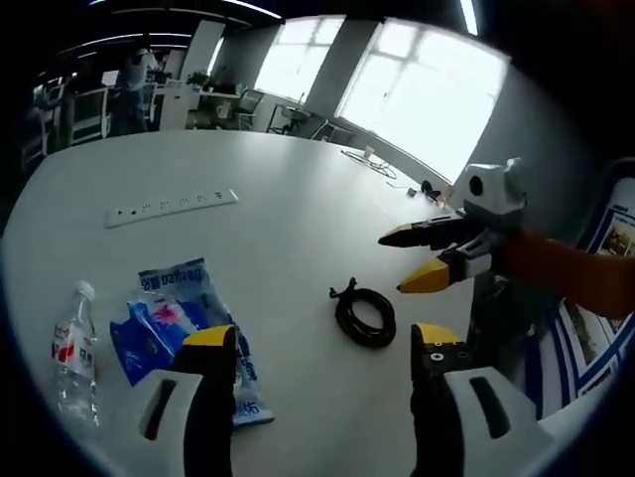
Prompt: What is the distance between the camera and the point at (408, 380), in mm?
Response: 240

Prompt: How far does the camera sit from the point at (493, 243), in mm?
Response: 151

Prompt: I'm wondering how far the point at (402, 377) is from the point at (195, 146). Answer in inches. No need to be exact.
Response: 33

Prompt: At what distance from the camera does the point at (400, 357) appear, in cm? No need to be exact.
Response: 27

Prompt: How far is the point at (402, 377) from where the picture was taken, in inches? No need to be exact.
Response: 10

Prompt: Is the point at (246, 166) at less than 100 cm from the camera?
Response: yes

